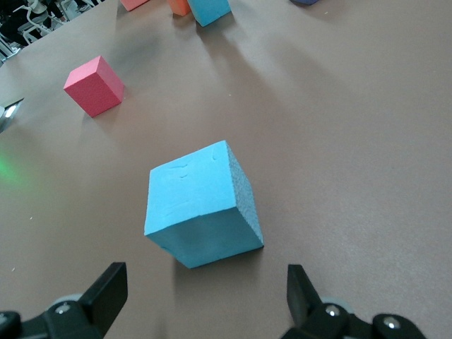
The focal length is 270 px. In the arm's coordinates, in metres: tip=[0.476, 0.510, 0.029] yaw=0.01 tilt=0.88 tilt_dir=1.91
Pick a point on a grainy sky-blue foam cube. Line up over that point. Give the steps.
Grainy sky-blue foam cube: at (201, 215)
Where the gripper would land: (233, 288)
Error right in the image ≈ 0.003 m
Error up in the image ≈ 0.026 m
Image right, in the arm's axes = (cos(yaw), sin(yaw)) = (cos(0.01), sin(0.01)) = (1.000, 0.010)
Image up, in the arm's axes = (-sin(yaw), cos(yaw)) = (-0.010, 1.000)
Move = error right × image right + error up × image up = 0.003 × (1.000, 0.010) + 0.026 × (-0.010, 1.000) = (0.003, 0.026) m
Goal = tip + move = (0.476, 0.510) + (0.003, 0.026) = (0.479, 0.536) m
Length of the move = √(0.003² + 0.026²) = 0.026 m
Lined up before moving (within 0.02 m)? 0.026 ≥ 0.02, so no
